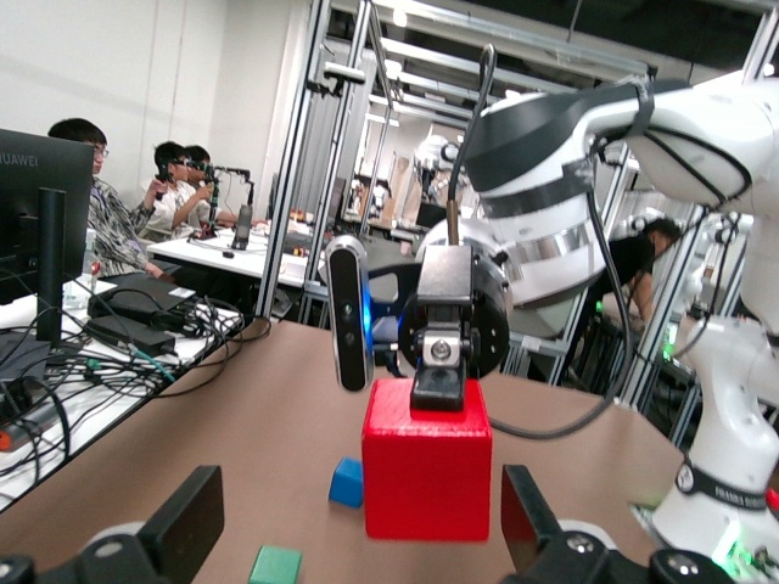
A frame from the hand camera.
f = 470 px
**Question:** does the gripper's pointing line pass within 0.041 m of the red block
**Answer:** Yes.

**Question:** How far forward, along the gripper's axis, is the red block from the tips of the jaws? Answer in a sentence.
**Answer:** To be level with the red block, the gripper must still advance 0.052 m.

